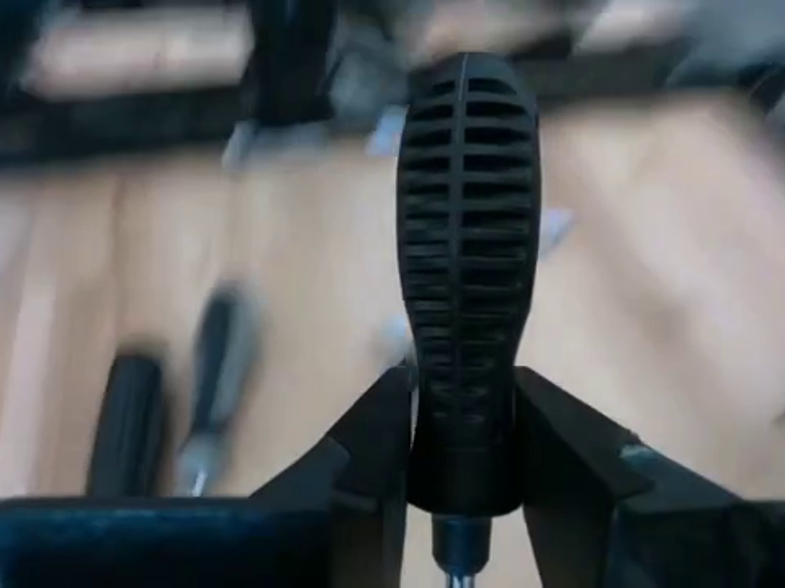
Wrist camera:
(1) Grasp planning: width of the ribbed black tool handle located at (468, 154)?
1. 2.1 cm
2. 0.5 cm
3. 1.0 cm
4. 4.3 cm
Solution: 1.
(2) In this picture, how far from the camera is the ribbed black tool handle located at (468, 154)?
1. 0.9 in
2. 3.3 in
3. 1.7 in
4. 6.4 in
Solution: 2.
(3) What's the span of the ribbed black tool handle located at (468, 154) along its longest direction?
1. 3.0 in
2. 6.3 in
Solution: 1.
